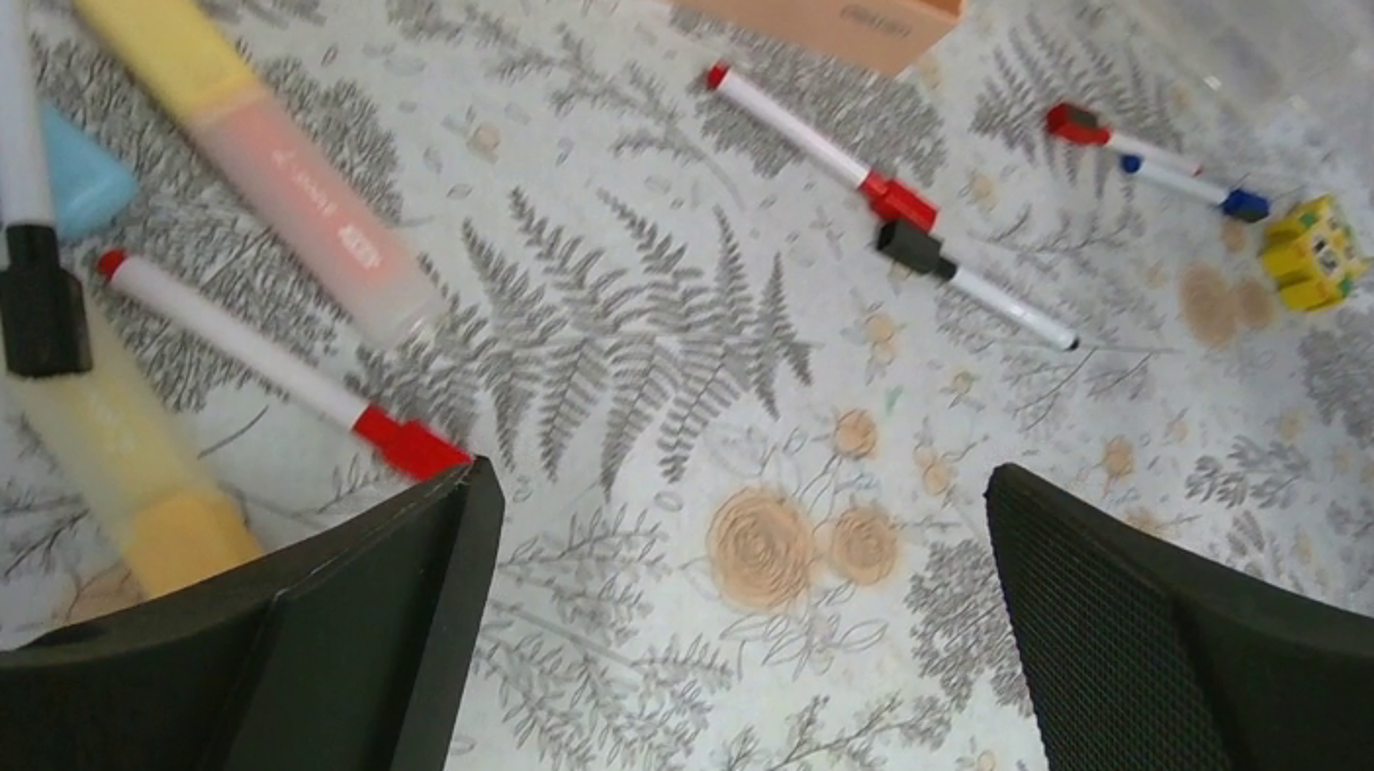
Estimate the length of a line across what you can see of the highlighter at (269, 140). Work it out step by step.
Actual size ≈ 2.3 cm
Endpoints: (227, 179), (293, 120)
Size in the image = √((293 - 227)² + (179 - 120)²) = 89 px
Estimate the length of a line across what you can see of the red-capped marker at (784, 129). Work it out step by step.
Actual size ≈ 10.4 cm
Endpoints: (705, 76), (931, 227)
Size in the image = √((931 - 705)² + (227 - 76)²) = 272 px
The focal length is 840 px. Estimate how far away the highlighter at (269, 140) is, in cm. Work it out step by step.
Depth = focal length × actual size / size in the image = 840 × 2.3 / 89 = 21.7 cm
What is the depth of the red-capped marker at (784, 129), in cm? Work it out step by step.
Depth = focal length × actual size / size in the image = 840 × 10.4 / 272 = 32.1 cm
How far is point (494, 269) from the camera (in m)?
0.258
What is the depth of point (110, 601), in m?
0.196
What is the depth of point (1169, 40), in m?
0.466
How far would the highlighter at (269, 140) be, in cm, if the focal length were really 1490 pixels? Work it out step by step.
Depth = focal length × actual size / size in the image = 1490 × 2.3 / 89 = 38.5 cm
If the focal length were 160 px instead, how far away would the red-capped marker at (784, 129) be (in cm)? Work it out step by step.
Depth = focal length × actual size / size in the image = 160 × 10.4 / 272 = 6.1 cm
